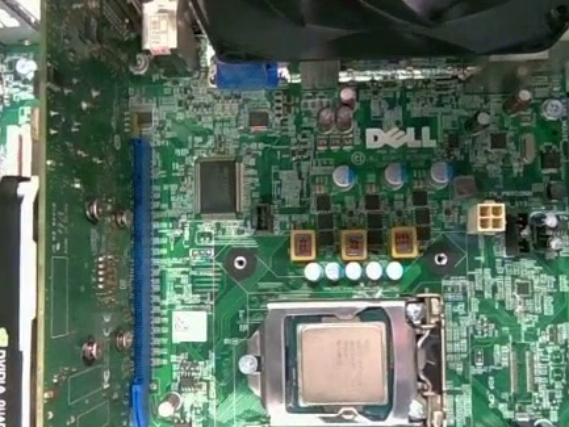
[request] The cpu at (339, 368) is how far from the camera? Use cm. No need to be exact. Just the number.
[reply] 18
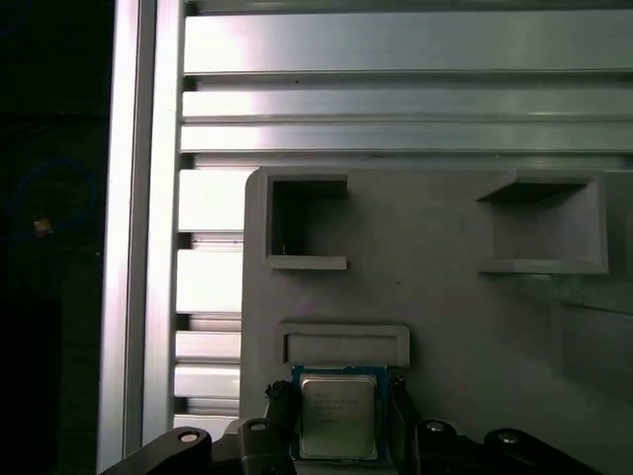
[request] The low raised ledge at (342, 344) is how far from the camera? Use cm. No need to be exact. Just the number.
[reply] 17
